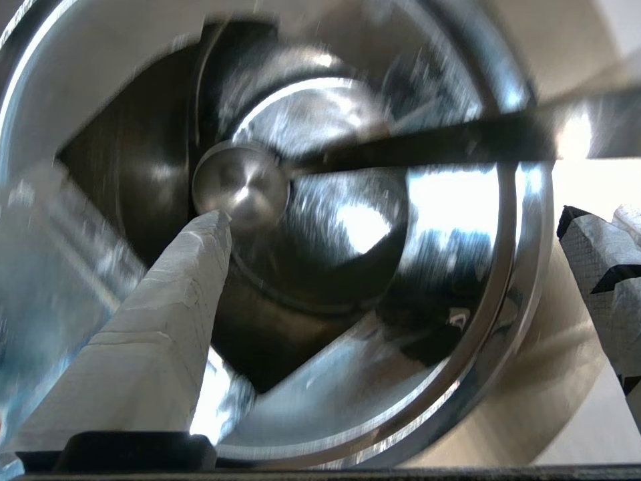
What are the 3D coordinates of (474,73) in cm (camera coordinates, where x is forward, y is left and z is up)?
(15.5, -5.7, 6.2)

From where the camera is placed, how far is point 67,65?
18.0 centimetres

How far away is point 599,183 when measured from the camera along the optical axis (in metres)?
0.152

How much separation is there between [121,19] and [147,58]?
0.017m

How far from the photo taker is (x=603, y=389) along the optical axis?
17.1 cm

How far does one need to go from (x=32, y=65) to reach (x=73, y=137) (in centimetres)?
2.9

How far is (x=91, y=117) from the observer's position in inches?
7.32

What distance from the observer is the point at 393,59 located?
164 millimetres

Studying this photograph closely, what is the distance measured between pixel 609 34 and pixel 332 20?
0.100 meters

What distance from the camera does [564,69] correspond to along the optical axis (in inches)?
5.75

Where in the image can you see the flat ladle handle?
(533, 136)

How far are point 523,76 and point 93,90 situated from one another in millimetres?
168

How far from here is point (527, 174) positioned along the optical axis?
0.506 ft

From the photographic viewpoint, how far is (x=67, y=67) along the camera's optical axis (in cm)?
18.1

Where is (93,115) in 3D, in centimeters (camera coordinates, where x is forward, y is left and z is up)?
(18.6, 9.2, 5.1)
